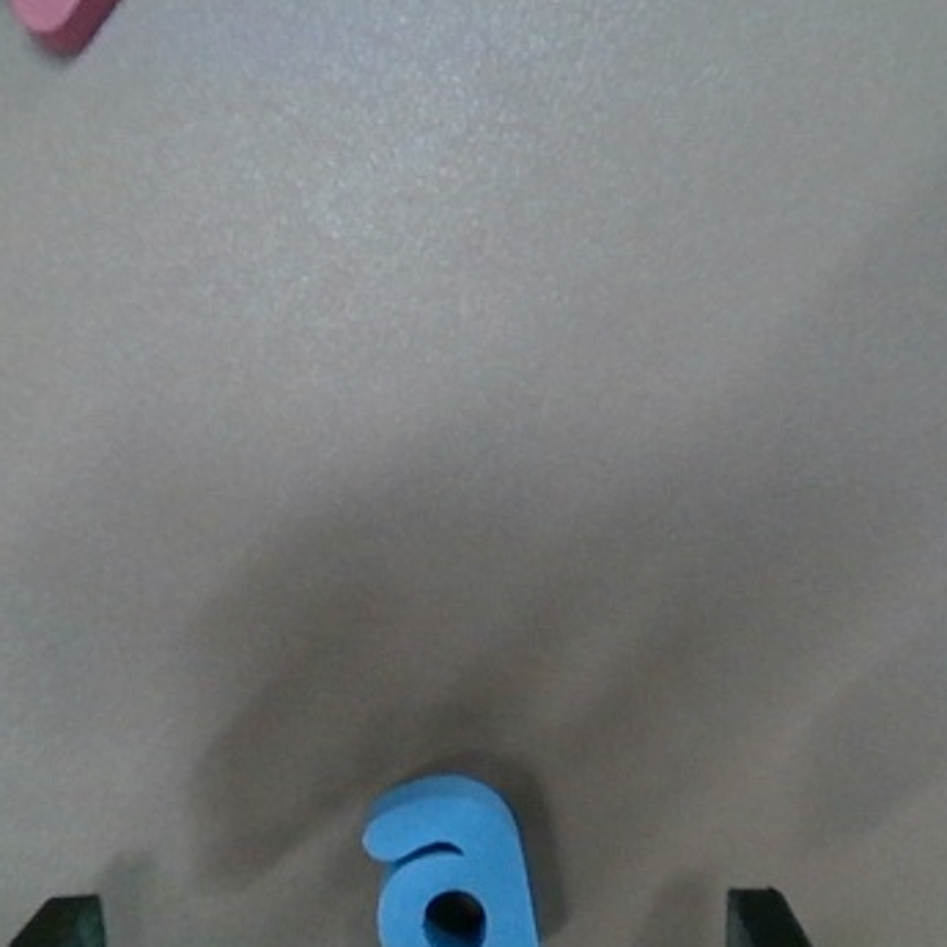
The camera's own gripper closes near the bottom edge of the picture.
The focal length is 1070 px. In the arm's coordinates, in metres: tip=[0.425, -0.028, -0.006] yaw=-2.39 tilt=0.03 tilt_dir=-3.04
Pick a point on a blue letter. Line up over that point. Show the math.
Blue letter: pixel (459, 890)
Spot straight below the gripper: (418, 909)
Gap right in the picture ≈ 0.006 m
Gap up in the picture ≈ 0.001 m
Picture right, in the arm's axes = (cos(yaw), sin(yaw)) = (cos(-2.39), sin(-2.39)) = (-0.731, -0.683)
Picture up, in the arm's axes = (-sin(yaw), cos(yaw)) = (0.683, -0.731)
Move = gap right × picture right + gap up × picture up = 0.006 × (-0.731, -0.683) + 0.001 × (0.683, -0.731) = (-0.004, -0.005) m
Goal = tip + move = (0.425, -0.028) + (-0.004, -0.005) = (0.421, -0.033) m
Distance to move = √((-0.004)² + (-0.005)²) = 0.006 m
Lined up before the move (within 0.02 m)? 0.006 < 0.02, so yes
